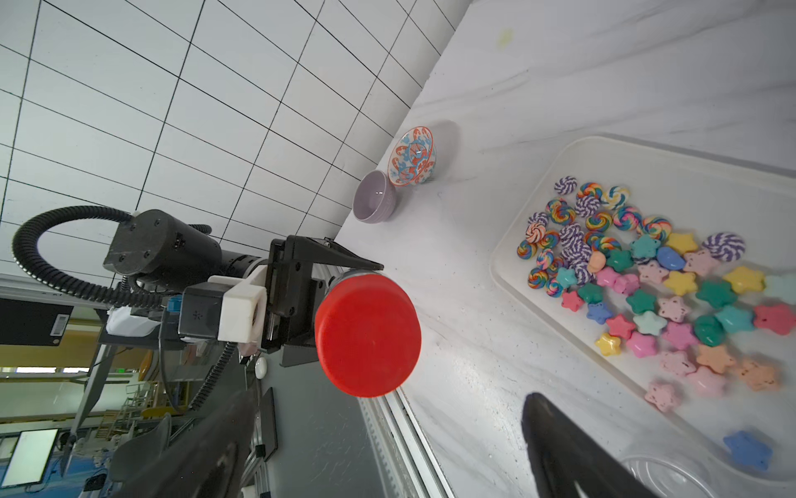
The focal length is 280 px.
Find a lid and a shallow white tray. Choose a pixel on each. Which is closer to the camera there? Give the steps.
Lid: at (366, 317), depth ≈ 16.6 cm
Shallow white tray: at (711, 196), depth ≈ 28.0 cm
Compare the depths: 16.6 < 28.0
Answer: lid
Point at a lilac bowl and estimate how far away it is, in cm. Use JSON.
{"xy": [369, 199], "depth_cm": 66.2}
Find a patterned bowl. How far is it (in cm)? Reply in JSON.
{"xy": [413, 158], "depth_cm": 61.1}
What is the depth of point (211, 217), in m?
0.659
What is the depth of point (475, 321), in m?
0.431
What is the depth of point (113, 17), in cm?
44.1
